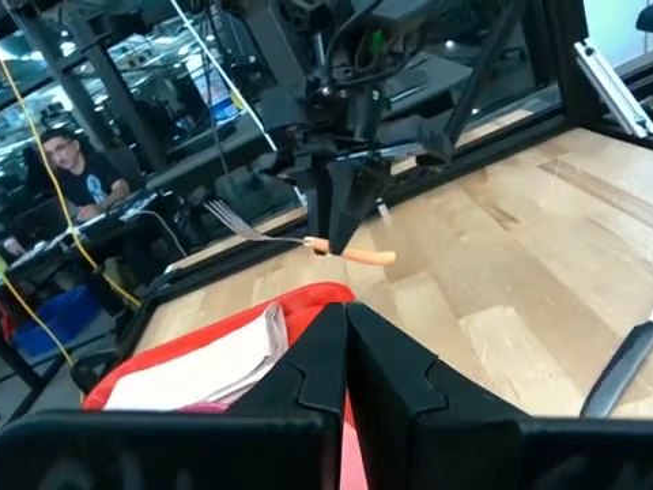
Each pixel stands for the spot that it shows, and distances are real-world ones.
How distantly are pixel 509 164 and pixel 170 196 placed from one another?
753 millimetres

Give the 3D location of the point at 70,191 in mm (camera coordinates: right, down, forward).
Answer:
(-1529, -321, 2497)

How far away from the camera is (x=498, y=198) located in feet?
1.884

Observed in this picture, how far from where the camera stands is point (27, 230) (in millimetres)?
2176

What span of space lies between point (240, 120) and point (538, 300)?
2.887ft

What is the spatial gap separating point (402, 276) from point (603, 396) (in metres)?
0.244

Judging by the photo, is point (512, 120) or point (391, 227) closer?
point (391, 227)

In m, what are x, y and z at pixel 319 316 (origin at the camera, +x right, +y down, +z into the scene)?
(-0.002, 0.016, 0.099)

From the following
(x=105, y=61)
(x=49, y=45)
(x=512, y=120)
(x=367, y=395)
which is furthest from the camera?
(x=49, y=45)

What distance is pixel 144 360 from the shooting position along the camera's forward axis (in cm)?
54.4

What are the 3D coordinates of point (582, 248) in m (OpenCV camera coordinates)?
(0.237, 0.003, 0.428)

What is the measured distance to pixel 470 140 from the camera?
72.4 centimetres

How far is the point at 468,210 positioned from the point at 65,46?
332.2cm

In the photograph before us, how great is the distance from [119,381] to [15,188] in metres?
3.372

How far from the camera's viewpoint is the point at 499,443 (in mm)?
39

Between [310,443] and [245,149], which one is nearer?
[310,443]

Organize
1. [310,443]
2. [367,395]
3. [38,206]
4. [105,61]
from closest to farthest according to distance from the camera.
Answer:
[310,443] → [367,395] → [105,61] → [38,206]

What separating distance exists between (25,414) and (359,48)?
2.937 metres

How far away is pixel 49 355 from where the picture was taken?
2.804 m

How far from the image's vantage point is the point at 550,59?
2.071 feet

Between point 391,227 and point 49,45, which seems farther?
point 49,45

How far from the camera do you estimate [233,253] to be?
0.758 m

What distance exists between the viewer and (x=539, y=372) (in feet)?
1.081
